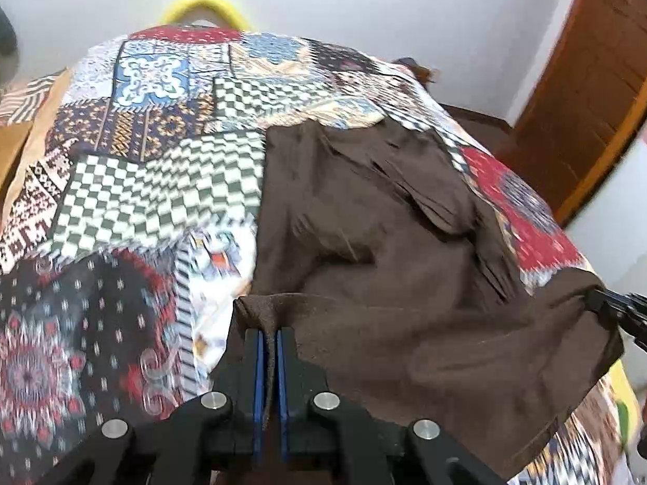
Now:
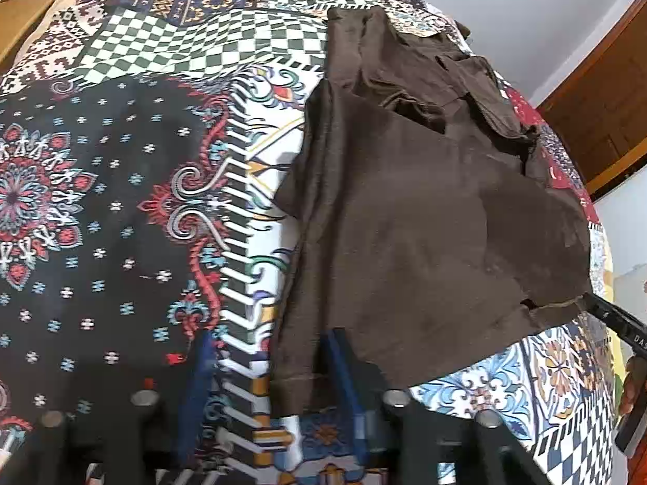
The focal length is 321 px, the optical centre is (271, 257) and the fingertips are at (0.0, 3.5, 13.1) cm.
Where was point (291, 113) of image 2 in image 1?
[228, 283]
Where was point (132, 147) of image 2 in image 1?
[106, 333]
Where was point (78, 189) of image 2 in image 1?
[74, 369]
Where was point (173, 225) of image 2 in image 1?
[146, 402]
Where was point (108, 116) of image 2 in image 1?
[85, 299]
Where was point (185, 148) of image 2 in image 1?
[145, 336]
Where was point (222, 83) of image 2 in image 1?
[169, 258]
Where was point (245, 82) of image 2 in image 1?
[186, 259]
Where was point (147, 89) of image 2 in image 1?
[111, 271]
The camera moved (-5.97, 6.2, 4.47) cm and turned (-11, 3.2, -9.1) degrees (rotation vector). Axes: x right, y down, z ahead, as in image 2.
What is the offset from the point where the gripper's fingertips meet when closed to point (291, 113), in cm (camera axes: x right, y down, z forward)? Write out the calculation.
Same point in image 1: (228, 283)
Lens distortion: too large to triangulate
Estimated depth ~ 19.9 cm
Right of the camera ~ 1.4 cm
Down from the camera ~ -9.7 cm
Offset = (right, down, depth) - fingertips = (1.4, -9.7, 19.9) - (0.0, 3.5, 13.1) = (1.4, -13.2, 6.8) cm
Between the fingers? no
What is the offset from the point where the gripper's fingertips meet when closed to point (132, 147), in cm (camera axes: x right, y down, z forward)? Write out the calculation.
Same point in image 1: (106, 333)
Lens distortion: too large to triangulate
Estimated depth ~ 17.2 cm
Right of the camera ~ -8.3 cm
Down from the camera ~ -6.7 cm
Offset = (right, down, depth) - fingertips = (-8.3, -6.7, 17.2) - (0.0, 3.5, 13.1) = (-8.3, -10.2, 4.1) cm
Between the fingers? no
